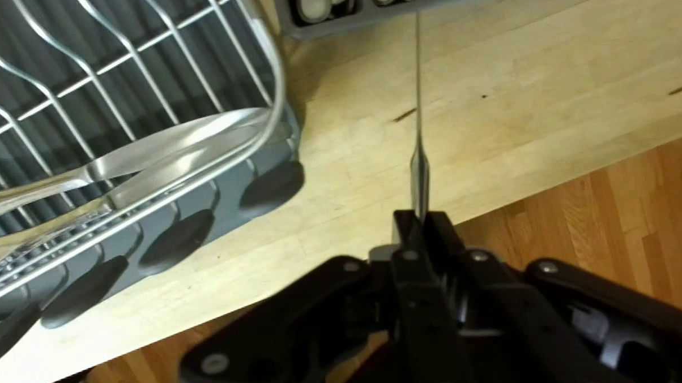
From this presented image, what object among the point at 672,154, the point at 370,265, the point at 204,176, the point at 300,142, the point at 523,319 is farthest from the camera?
the point at 672,154

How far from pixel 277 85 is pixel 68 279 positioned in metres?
0.207

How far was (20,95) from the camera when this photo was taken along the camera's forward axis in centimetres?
28.1

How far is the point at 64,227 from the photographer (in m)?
0.276

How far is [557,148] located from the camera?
35.5 centimetres

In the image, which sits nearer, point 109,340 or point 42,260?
point 42,260

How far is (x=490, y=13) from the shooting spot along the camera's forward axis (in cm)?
33.2

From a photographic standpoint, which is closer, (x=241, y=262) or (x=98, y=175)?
(x=98, y=175)

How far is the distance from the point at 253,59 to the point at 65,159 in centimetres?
14.9

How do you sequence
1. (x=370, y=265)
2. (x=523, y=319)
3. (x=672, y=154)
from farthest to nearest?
1. (x=672, y=154)
2. (x=370, y=265)
3. (x=523, y=319)

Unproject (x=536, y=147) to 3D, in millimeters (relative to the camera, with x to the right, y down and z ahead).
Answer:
(166, -37, 354)

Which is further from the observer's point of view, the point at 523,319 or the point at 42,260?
the point at 42,260

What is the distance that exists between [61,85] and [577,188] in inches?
55.24

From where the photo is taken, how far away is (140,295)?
348 millimetres

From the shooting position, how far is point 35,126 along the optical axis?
0.929 ft

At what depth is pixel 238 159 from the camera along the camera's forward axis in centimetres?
26.3

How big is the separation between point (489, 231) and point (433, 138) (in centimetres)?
106.1

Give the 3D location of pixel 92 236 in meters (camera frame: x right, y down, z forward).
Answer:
(-0.166, 0.030, 0.279)

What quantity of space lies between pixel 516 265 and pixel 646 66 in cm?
110.2

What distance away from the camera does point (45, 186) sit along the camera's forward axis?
0.274 metres

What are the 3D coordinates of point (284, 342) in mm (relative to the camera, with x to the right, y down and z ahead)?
(-13, 34, 92)

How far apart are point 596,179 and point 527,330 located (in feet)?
4.782

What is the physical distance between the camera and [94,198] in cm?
27.6
